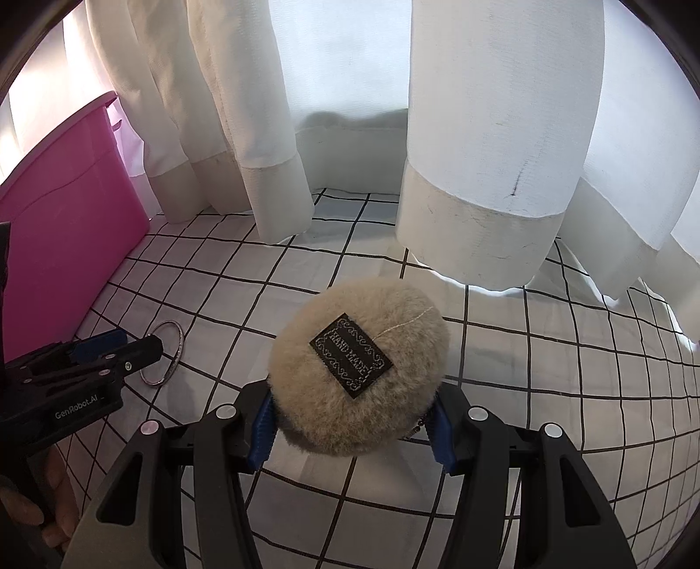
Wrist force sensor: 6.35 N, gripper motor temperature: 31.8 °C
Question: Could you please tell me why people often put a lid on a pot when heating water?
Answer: A lid keeps the heat in, so the water boils sooner.

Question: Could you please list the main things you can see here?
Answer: A furry beige item, a metal ring, a pink container, white curtains, a checked cloth and grippers.

Question: The furry handmade pouch at <358, 372> from the surface at <246, 477>, distance?
Answer: roughly 0.10 m

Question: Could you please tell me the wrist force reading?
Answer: The wrist force sensor reads 6.35 N.

Question: Estimate how far from the lens the furry handmade pouch at <358, 372> is.
Answer: roughly 0.08 m

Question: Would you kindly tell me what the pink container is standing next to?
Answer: The pink container is next to the white curtains.

Question: Report the depth value at the surface at <189, 313>.
Answer: roughly 0.18 m

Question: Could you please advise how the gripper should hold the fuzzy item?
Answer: Gently, without squeezing too hard.

